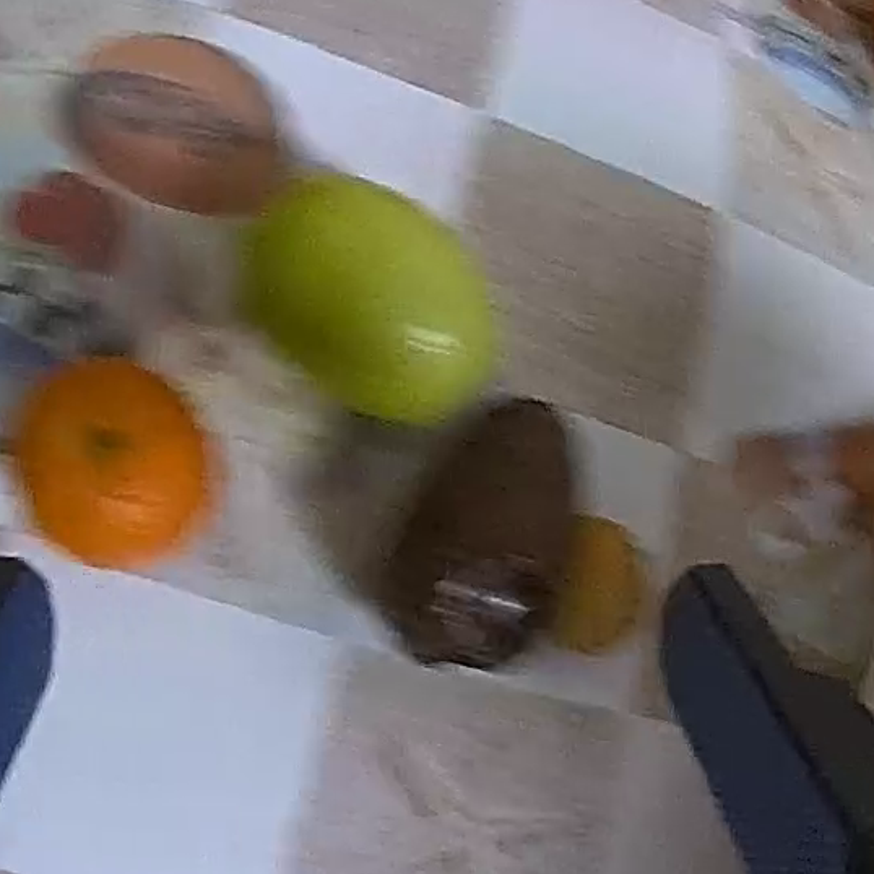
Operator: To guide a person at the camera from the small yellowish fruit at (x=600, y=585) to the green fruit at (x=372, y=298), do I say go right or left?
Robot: left
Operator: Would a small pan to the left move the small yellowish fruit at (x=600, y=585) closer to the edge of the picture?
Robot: yes
